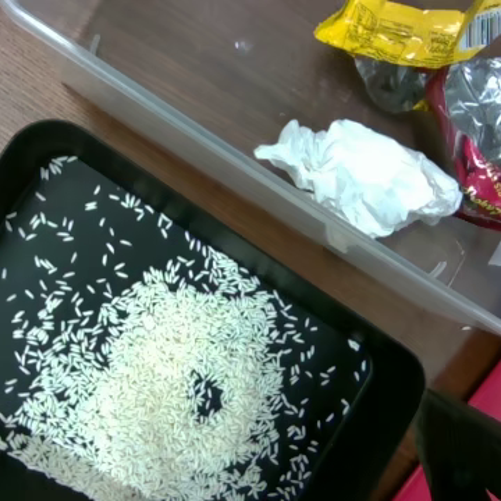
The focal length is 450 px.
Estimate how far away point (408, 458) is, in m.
0.311
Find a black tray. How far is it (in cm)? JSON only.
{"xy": [384, 394], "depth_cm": 28.9}
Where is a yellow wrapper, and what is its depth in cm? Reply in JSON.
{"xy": [390, 32], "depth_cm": 25.2}
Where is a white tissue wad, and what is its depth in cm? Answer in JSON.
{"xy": [375, 181], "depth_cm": 25.4}
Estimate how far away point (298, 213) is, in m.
0.229
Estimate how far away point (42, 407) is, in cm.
26.0
